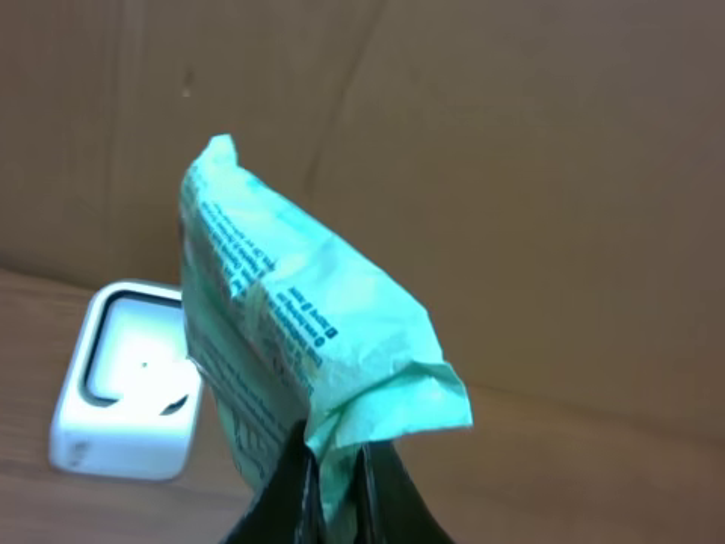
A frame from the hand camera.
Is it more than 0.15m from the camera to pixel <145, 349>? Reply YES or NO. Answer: YES
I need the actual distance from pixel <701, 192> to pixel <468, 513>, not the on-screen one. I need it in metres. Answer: 0.323m
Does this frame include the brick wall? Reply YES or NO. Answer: NO
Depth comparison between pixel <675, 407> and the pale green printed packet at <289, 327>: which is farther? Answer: pixel <675, 407>
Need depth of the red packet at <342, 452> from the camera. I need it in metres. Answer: There isn't a red packet in this view.
